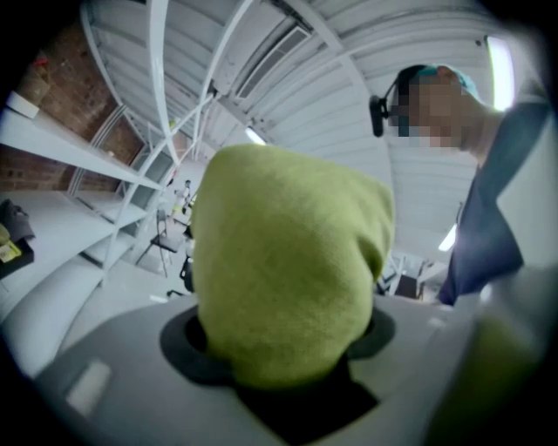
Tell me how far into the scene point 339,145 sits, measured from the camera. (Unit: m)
It's roughly 1.814 m from the lens.

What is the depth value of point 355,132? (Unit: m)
I'd estimate 1.460 m.

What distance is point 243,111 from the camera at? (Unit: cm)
192.3 cm.

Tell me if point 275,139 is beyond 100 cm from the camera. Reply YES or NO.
YES

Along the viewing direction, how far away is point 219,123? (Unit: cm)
Close to 244.8 cm.

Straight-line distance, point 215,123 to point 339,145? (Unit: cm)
About 280.2 cm.

